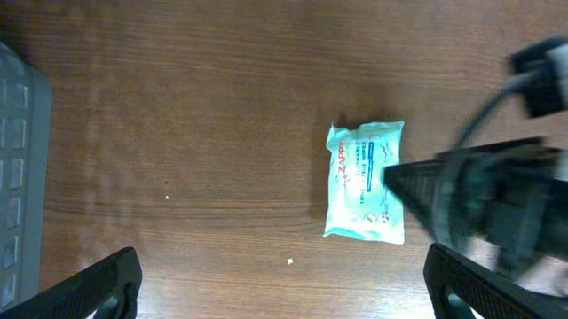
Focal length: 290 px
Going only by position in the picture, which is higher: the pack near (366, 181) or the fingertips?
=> The pack near (366, 181)
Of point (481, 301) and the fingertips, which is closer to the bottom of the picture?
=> Point (481, 301)
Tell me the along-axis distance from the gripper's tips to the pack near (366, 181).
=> 17.2 cm
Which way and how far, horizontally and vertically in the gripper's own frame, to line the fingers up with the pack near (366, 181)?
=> Right by 7.9 cm; down by 6.9 cm
